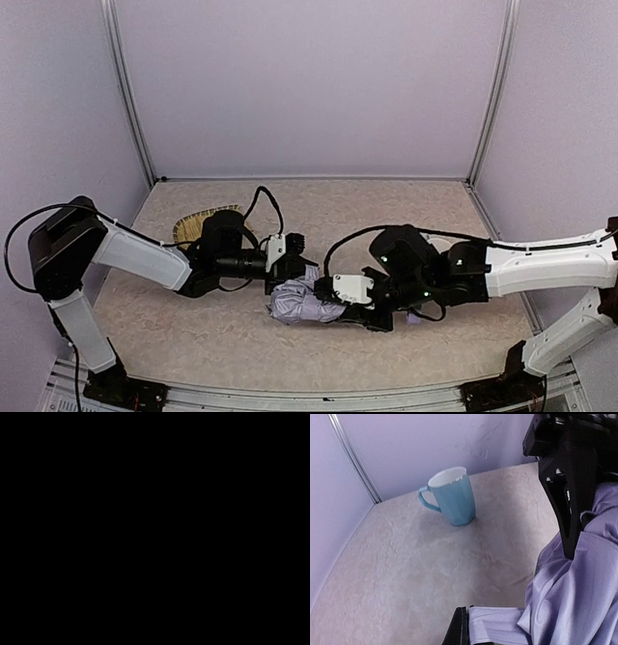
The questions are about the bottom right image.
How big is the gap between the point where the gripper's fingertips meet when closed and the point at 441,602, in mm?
172

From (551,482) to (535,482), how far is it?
0.332 metres

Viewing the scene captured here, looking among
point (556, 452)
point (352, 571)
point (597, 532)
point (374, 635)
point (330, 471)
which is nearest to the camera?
point (597, 532)

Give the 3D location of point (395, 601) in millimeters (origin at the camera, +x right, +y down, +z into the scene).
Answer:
(-126, 130, 276)

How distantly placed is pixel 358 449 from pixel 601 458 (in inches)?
31.72

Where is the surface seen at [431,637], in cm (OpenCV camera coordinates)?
(-4.8, 15.6, 20.9)

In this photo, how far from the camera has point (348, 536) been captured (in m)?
0.548

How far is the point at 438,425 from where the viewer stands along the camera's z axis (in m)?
0.533

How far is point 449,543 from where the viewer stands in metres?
0.350

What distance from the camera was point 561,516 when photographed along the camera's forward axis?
0.119 metres

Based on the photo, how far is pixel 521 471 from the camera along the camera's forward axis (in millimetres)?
493

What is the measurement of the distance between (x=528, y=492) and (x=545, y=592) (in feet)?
1.163

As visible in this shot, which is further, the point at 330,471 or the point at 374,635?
the point at 330,471

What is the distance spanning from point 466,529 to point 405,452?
1.500ft

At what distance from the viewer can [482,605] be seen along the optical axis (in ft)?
0.747

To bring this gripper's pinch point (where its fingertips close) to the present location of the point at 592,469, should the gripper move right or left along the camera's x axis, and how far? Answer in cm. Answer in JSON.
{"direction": "right", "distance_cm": 8.0}

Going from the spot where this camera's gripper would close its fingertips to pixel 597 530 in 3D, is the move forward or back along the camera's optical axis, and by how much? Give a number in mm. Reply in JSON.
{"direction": "back", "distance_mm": 25}

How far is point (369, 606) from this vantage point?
0.914 feet

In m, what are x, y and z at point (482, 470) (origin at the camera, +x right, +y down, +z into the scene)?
(0.072, -0.237, 0.649)

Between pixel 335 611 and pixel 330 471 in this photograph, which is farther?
pixel 330 471

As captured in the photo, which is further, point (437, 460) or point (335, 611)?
point (437, 460)

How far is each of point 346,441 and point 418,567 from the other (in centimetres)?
65.9

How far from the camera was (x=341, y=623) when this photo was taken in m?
0.259

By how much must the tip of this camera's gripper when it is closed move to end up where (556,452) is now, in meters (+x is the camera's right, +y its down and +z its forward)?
(0.065, -0.106, 0.006)

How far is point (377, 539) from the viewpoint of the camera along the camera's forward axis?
0.453 m

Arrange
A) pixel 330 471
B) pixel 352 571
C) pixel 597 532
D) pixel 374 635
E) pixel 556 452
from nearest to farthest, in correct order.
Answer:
pixel 597 532 → pixel 556 452 → pixel 374 635 → pixel 352 571 → pixel 330 471

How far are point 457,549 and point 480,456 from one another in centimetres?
43.2
